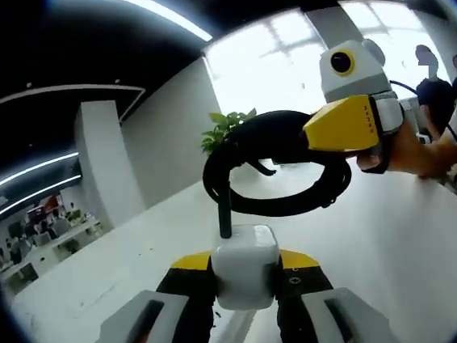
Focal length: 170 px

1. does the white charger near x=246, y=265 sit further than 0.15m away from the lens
no
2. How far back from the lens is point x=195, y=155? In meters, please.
2.63m
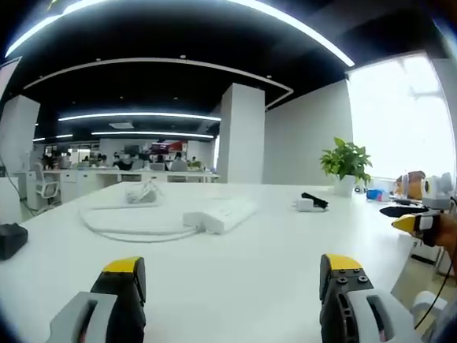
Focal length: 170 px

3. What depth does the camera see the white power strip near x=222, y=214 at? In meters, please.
0.30m
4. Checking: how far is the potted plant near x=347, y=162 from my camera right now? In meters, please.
0.82m
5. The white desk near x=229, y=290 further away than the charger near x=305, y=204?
no
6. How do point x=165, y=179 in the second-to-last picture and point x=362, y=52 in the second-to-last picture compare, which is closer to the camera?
point x=362, y=52 in the second-to-last picture
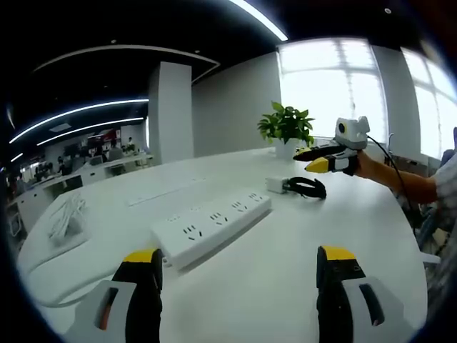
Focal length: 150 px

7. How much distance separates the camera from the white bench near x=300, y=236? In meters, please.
0.18m
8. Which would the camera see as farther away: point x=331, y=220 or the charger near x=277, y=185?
the charger near x=277, y=185
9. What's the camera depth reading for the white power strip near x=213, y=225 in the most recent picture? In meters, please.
0.19m
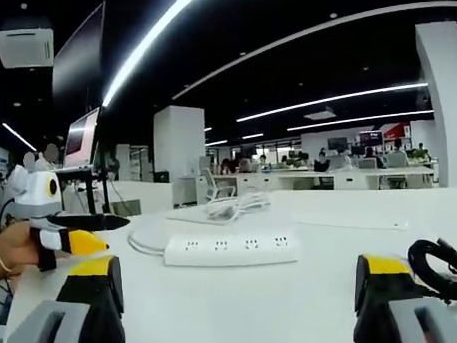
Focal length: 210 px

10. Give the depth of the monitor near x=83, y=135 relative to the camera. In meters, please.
0.78m
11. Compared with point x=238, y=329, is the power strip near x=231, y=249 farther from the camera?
yes
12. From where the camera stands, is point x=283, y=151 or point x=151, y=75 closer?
point x=151, y=75
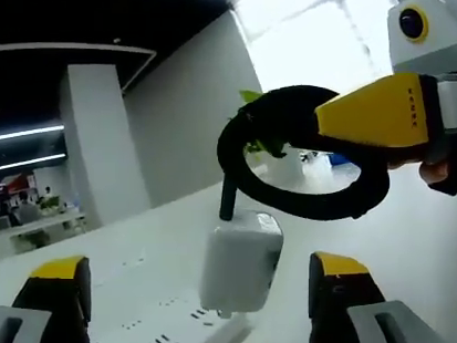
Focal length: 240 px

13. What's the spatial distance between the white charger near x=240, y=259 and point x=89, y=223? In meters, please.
3.05m
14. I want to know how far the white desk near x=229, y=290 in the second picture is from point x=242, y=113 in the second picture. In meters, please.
3.10m
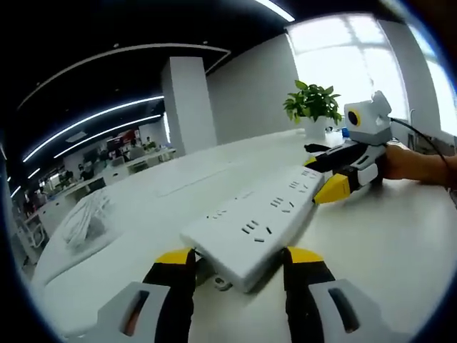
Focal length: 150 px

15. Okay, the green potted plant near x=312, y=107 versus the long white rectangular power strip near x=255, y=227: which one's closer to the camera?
the long white rectangular power strip
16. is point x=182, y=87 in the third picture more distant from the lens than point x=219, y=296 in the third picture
yes
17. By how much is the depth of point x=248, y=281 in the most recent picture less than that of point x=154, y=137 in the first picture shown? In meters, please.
2.81m
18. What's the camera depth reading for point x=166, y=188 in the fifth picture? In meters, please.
3.45m
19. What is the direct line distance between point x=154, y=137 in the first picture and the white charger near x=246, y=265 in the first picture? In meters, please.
3.19m
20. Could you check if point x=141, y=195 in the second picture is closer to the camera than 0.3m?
no
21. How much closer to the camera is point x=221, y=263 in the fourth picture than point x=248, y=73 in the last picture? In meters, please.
2.09m
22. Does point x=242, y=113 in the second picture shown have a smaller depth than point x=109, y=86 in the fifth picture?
no
